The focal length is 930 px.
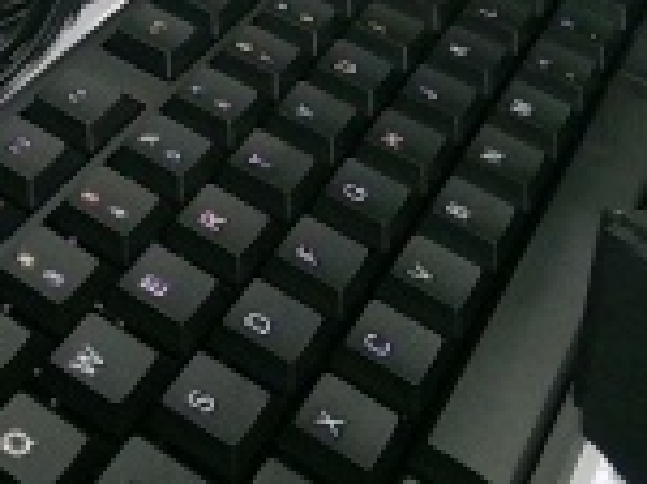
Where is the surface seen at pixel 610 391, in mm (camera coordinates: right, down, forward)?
(28, 15, 100)

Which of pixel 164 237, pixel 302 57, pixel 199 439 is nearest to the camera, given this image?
pixel 199 439

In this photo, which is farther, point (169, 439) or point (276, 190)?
point (276, 190)

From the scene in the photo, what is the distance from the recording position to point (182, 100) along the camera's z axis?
0.19 meters

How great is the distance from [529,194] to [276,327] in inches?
2.64

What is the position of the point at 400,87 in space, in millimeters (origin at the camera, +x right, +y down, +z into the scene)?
(17, -36, 219)

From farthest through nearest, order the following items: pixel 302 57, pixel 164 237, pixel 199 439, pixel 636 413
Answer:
1. pixel 302 57
2. pixel 164 237
3. pixel 199 439
4. pixel 636 413

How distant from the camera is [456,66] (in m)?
0.22

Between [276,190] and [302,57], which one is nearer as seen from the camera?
[276,190]

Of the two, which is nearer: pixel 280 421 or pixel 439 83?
pixel 280 421

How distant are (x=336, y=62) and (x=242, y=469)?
100mm

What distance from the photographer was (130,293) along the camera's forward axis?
0.16 meters

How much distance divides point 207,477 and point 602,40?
153 millimetres

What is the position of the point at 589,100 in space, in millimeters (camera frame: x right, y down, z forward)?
(61, -34, 231)

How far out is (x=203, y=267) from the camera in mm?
172

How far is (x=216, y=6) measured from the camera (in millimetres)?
215

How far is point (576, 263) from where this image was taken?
0.19 meters

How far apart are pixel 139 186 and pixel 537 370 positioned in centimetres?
7.9

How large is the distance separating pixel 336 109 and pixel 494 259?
4.6 centimetres

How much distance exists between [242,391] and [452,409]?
3.6cm

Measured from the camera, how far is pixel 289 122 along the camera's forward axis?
0.20 m

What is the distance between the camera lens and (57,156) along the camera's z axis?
0.17 metres

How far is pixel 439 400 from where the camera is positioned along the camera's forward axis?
16.7 cm
